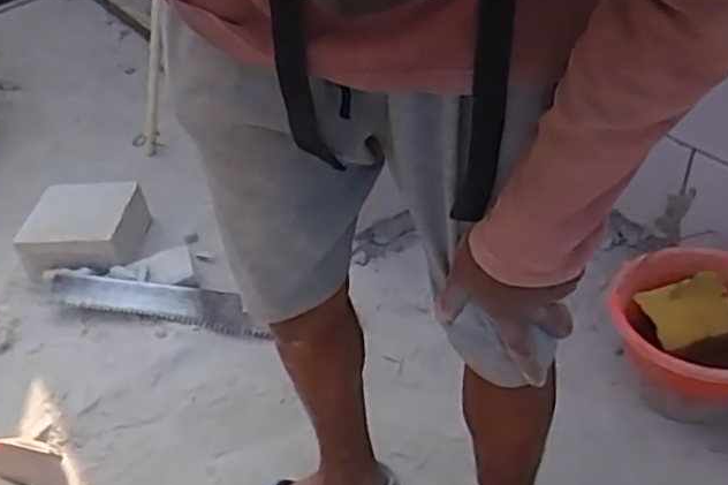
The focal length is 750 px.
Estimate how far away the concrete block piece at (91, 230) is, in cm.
145.4
